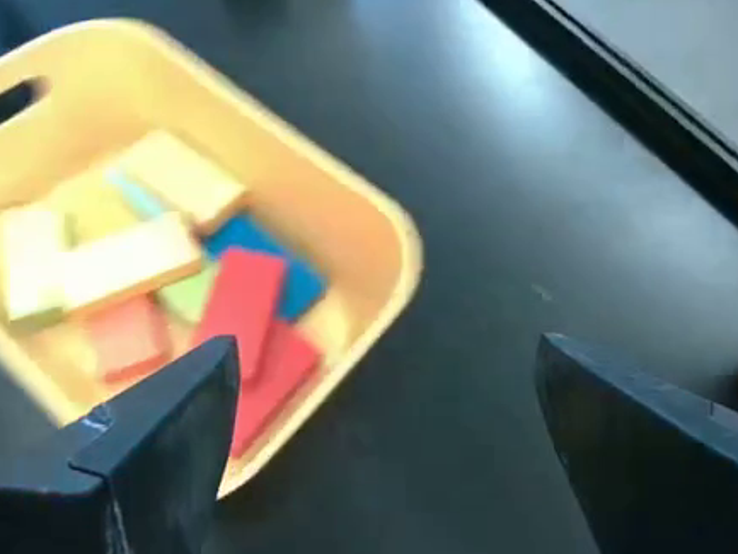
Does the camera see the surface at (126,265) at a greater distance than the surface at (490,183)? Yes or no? No.
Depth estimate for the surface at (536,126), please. 37.8 centimetres.
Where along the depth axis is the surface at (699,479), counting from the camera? 7.0 centimetres.
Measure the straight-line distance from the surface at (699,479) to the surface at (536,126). 34.0 centimetres.
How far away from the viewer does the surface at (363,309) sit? 26.0 centimetres.
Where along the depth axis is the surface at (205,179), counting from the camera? 27.7 centimetres.
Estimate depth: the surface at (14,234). 26.0 centimetres.
